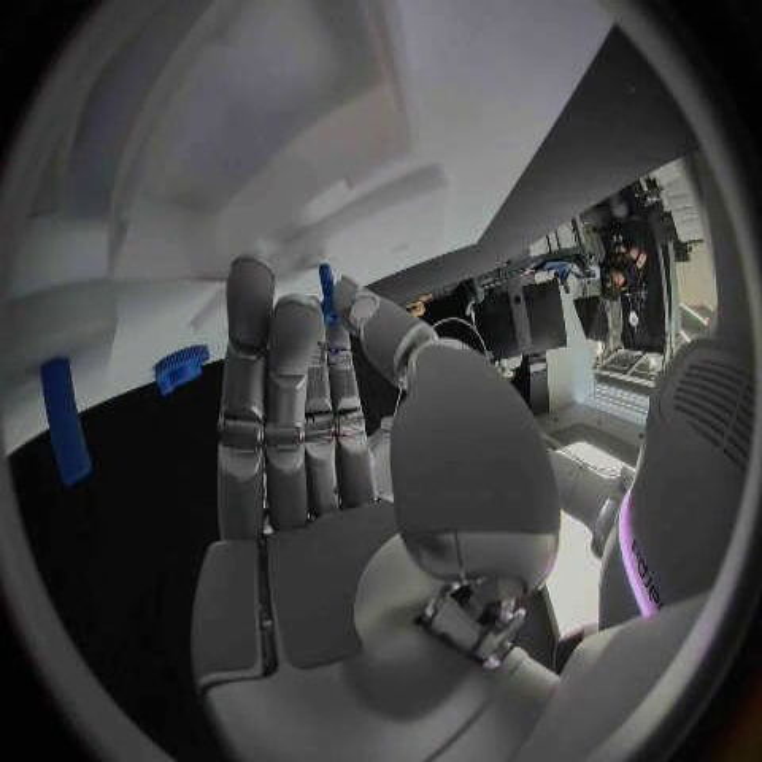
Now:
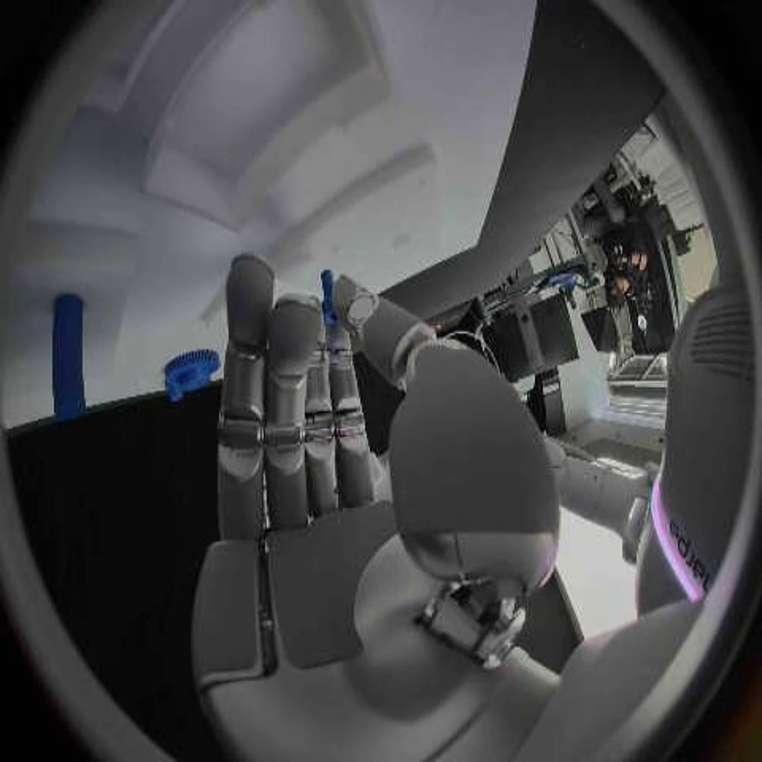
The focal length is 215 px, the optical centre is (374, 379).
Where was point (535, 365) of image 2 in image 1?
[523, 346]
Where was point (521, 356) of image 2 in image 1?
[510, 336]
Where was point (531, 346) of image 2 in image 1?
[520, 327]
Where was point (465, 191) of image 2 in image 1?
[474, 204]
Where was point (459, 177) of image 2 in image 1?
[469, 193]
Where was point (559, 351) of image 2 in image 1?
[548, 334]
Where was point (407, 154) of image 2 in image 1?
[417, 176]
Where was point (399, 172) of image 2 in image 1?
[406, 192]
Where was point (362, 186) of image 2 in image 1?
[364, 205]
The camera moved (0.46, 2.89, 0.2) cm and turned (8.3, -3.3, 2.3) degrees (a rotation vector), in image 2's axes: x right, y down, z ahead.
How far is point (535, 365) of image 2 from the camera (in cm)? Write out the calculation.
In image 1: (523, 346)
Lens distortion: too large to triangulate
Depth ≈ 92.1 cm
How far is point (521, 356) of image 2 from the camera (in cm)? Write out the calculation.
In image 1: (510, 336)
Lens distortion: too large to triangulate
Depth ≈ 97.1 cm
